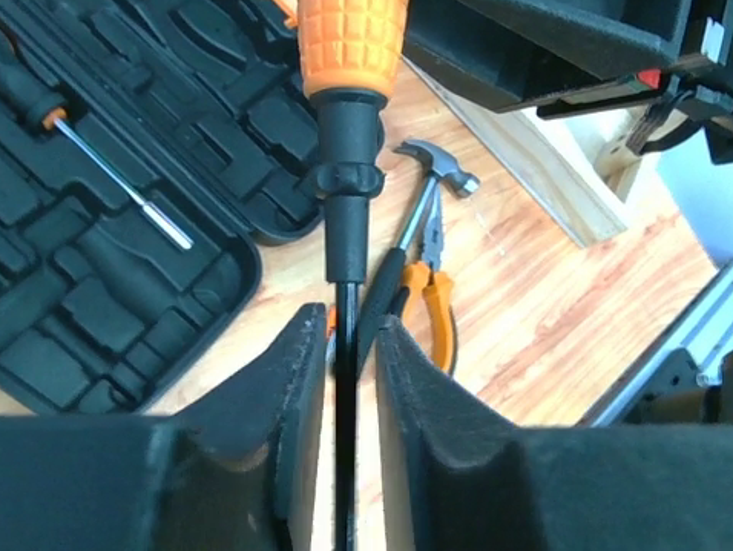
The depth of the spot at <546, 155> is 514 mm.
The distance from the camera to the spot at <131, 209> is 333 mm.
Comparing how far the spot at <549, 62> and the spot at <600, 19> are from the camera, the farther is the spot at <549, 62>.
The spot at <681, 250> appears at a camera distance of 653 mm.
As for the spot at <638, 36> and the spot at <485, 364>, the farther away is the spot at <485, 364>.
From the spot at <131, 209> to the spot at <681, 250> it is 572 mm.
